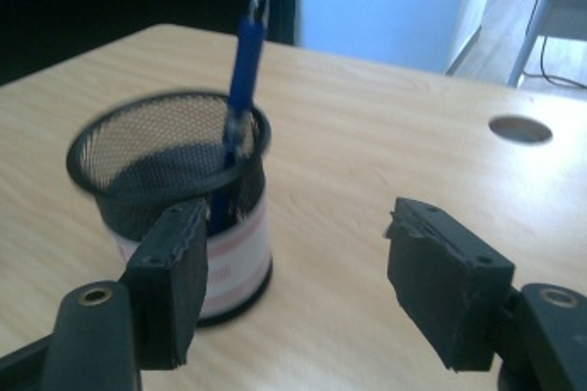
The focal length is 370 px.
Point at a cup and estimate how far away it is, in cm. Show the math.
Pixel: (145, 154)
Edges: (138, 101), (262, 291)
Apparent size = √((262 − 138)² + (291 − 101)²) = 227 px
Actual size ≈ 12.3 cm
Distance from the camera = focal length × actual size / apparent size = 370 × 12.3 / 227 = 20.0 cm
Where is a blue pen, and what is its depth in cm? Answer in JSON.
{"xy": [253, 23], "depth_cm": 15.3}
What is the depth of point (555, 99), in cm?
36.5
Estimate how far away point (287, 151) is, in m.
0.323
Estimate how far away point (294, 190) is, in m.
0.284
